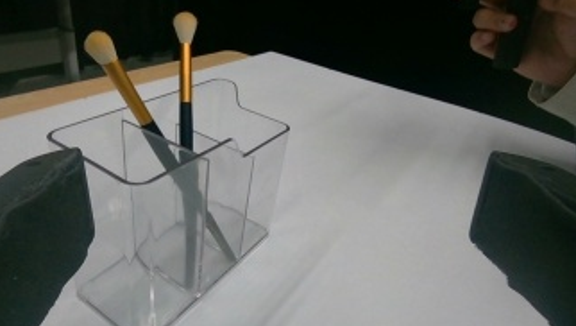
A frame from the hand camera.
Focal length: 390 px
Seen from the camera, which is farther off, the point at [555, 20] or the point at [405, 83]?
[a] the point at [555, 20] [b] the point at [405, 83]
b

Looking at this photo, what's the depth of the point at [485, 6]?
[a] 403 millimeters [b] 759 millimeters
a

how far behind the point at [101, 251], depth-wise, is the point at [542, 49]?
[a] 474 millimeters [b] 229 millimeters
b

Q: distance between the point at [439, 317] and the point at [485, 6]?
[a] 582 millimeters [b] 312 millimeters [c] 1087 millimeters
b

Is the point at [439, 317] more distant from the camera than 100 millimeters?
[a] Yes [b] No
a

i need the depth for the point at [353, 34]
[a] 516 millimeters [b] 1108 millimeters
b

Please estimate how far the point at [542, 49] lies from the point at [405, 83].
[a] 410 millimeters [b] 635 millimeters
b

